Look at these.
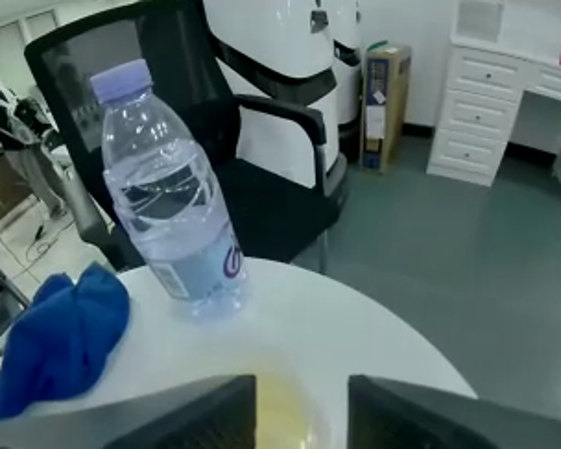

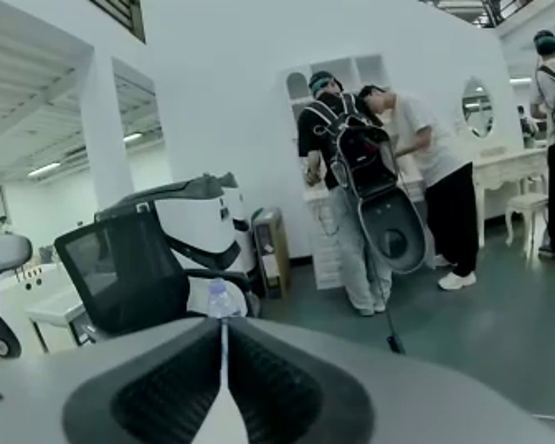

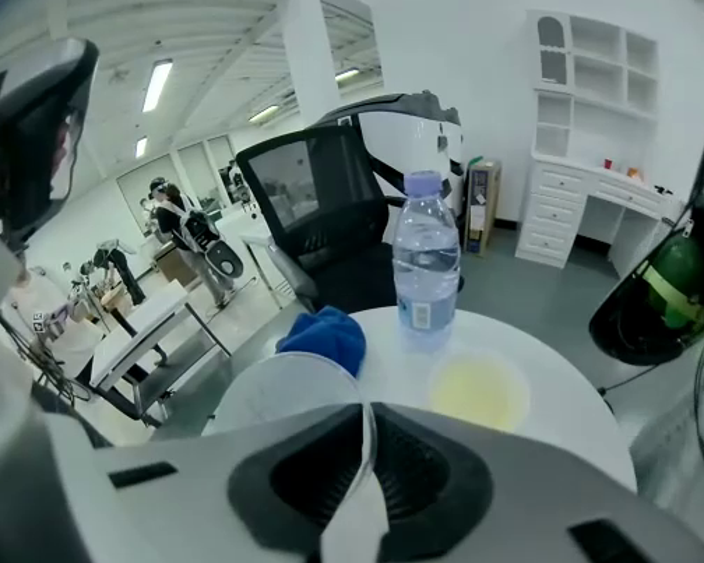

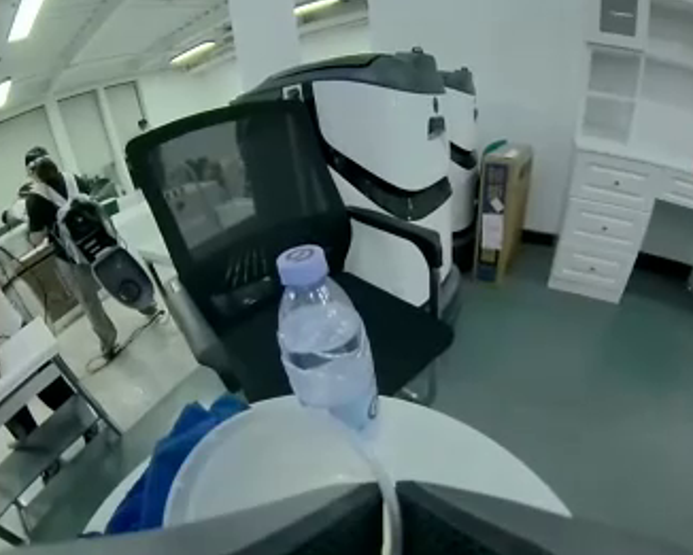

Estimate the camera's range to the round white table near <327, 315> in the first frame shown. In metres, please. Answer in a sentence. The camera is separated from the round white table near <327, 315> in the first frame shown by 0.217 m.
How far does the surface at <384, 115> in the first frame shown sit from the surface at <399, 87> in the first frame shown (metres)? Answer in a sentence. The distance of the surface at <399, 87> in the first frame shown from the surface at <384, 115> in the first frame shown is about 0.228 m.
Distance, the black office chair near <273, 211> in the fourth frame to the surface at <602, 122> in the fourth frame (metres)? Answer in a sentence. The straight-line distance between the black office chair near <273, 211> in the fourth frame and the surface at <602, 122> in the fourth frame is 1.685 m.
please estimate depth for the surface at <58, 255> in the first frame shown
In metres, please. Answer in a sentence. The scene depth at the surface at <58, 255> in the first frame shown is 1.667 m.
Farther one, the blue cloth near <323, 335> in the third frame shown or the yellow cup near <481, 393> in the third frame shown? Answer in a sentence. Between the blue cloth near <323, 335> in the third frame shown and the yellow cup near <481, 393> in the third frame shown, the object deeper in the scene is the blue cloth.
